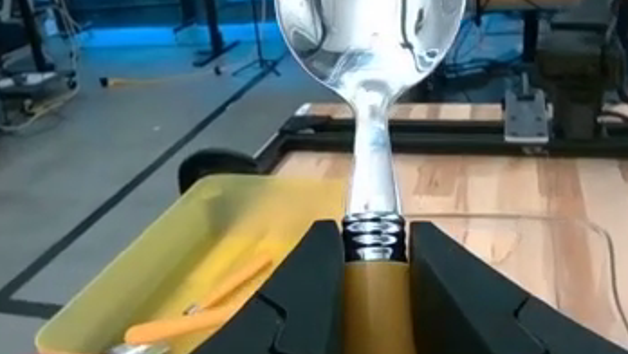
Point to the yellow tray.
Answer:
(109, 297)

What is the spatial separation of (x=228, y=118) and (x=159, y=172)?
2.207ft

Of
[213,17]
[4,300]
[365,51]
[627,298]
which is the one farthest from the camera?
[213,17]

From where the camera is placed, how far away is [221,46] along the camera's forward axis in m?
4.28

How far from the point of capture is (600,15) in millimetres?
626

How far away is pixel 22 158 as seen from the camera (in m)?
3.03

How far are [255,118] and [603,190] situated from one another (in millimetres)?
2690

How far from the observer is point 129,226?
226.3 cm

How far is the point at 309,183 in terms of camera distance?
1.790 feet

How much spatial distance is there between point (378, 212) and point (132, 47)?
4.83 m

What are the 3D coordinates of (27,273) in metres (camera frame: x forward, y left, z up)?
(2.040, 0.987, -0.331)

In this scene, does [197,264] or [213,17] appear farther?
[213,17]

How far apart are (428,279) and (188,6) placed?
14.937 ft

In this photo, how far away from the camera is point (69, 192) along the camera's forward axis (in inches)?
101.89

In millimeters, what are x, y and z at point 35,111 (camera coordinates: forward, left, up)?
(3560, 1700, 404)

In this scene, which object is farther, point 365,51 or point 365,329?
point 365,51

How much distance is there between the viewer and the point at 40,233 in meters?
2.30

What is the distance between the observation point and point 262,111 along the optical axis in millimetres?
3270
